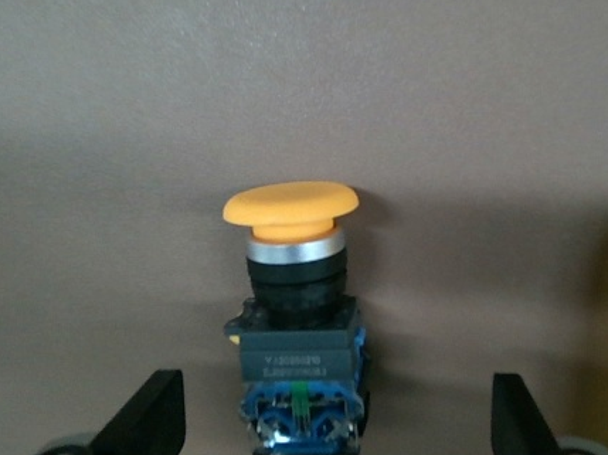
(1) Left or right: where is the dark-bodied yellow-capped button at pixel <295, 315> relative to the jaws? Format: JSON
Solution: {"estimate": "left"}
